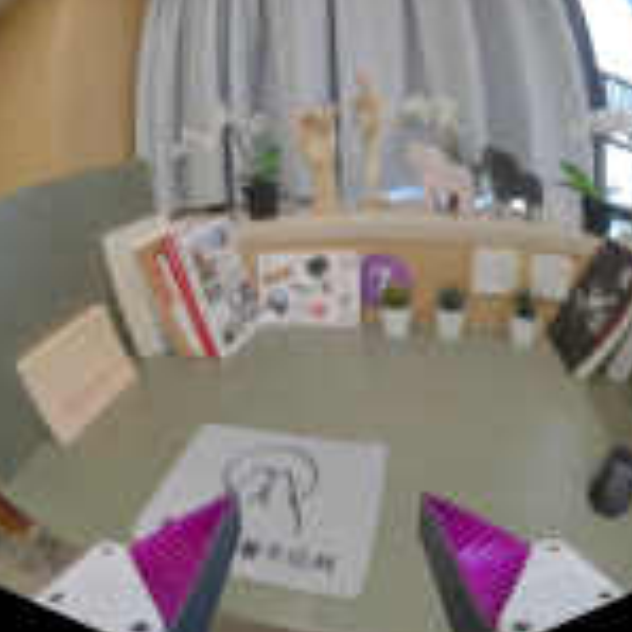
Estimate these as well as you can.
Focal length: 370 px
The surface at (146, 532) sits 327 millimetres from the camera.
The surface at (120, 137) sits 933 millimetres from the camera.
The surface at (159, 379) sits 616 millimetres from the camera.
